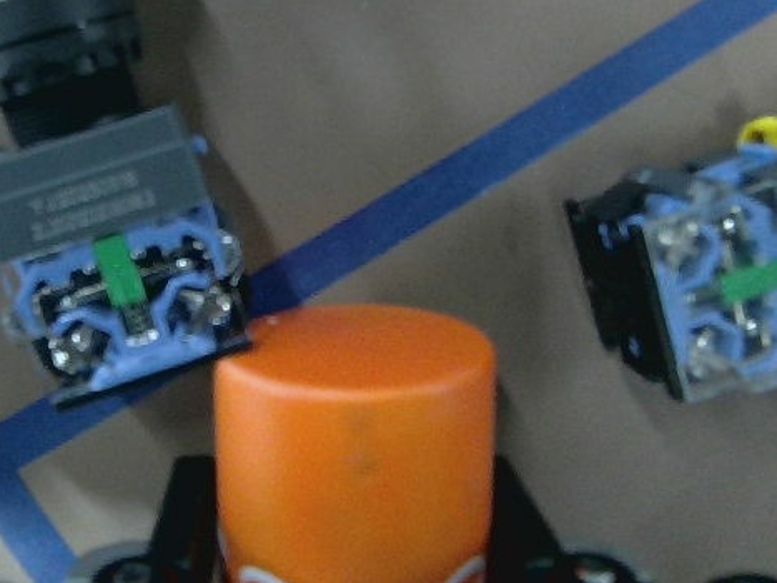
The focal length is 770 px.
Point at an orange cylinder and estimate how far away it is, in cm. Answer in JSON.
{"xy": [355, 453], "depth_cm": 11.5}
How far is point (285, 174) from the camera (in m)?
0.16
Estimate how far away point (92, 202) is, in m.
0.13
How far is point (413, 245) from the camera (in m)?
0.16
